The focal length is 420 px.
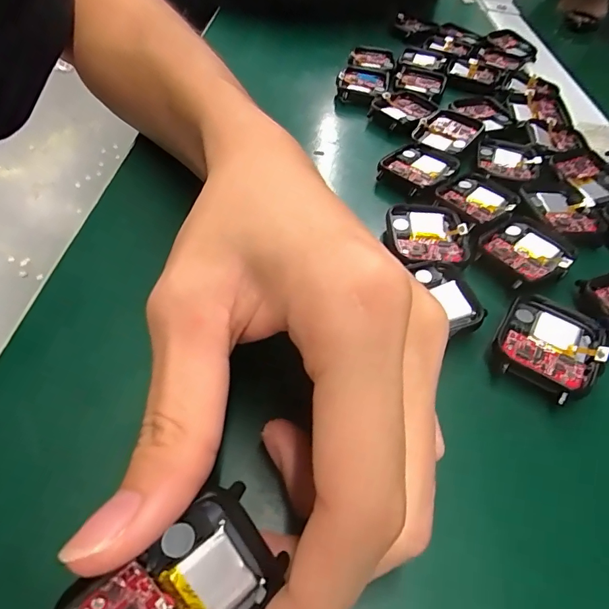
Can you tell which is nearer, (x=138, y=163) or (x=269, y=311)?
(x=269, y=311)

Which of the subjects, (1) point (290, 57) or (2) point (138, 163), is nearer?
(2) point (138, 163)

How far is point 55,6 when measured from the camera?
0.836ft

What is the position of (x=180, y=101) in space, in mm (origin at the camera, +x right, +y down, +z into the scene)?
(-56, -92, 191)

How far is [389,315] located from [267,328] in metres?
0.036

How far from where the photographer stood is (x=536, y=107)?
0.310 meters

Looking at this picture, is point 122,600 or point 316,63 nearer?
point 122,600

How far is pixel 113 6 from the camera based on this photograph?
0.258m

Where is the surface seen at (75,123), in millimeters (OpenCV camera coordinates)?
(-830, -656, 1532)

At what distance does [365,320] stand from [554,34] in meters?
0.622

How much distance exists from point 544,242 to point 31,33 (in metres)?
0.307

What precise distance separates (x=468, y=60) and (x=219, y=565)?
401 mm

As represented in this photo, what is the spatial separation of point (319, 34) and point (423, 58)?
10.9 centimetres

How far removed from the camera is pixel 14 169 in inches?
54.01

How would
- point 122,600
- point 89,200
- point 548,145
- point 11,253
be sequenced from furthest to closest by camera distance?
point 89,200 > point 11,253 > point 548,145 > point 122,600

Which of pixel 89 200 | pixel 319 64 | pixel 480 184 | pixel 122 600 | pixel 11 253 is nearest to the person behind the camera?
pixel 122 600

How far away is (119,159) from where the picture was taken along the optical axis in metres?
1.540

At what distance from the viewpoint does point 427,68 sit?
1.150 feet

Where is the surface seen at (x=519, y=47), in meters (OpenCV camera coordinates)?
(0.199, -0.238, 0.391)

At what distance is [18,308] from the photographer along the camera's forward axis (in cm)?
111.7

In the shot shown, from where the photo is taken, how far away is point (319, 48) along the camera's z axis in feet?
1.280

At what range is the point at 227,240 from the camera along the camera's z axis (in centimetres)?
12.1

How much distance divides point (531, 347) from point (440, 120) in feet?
0.597
